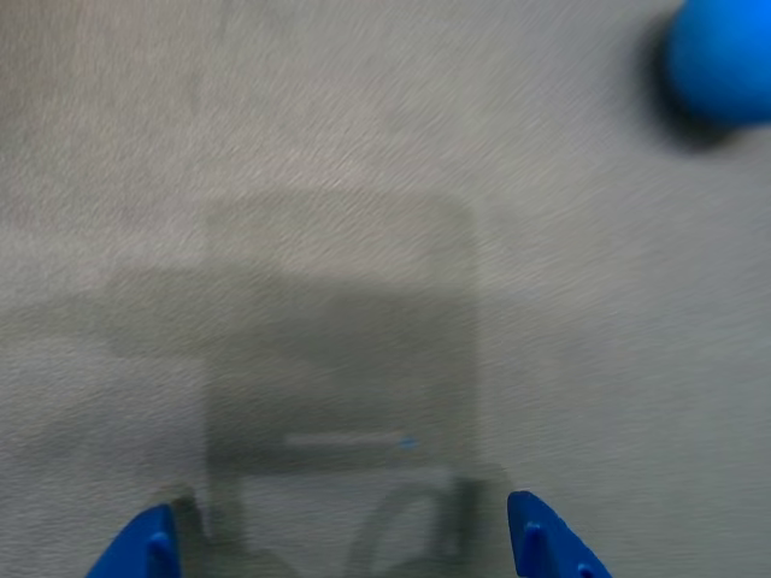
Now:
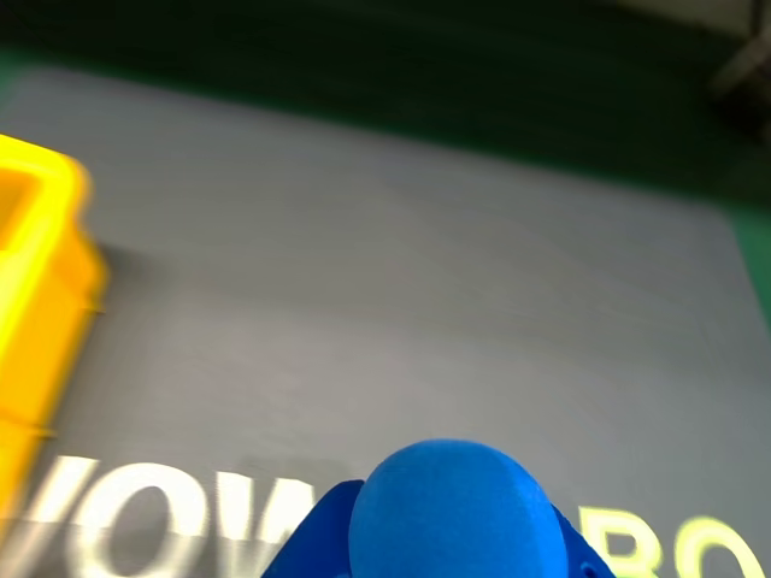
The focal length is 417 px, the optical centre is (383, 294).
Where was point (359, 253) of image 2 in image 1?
out of view
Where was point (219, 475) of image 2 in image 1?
out of view
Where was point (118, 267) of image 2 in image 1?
out of view
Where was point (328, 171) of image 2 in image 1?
out of view
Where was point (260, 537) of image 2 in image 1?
out of view
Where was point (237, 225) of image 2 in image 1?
out of view
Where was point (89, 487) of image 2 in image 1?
out of view
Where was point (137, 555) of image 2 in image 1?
out of view
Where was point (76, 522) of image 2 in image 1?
out of view
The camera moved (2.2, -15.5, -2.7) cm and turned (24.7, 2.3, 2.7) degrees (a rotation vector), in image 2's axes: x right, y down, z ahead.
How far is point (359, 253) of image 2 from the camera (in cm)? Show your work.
Match in image 1: out of view, so can't triangulate
Depth by eye: about 22.3 cm
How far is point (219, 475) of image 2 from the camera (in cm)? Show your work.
Match in image 1: out of view, so can't triangulate
Depth by eye: about 16.5 cm
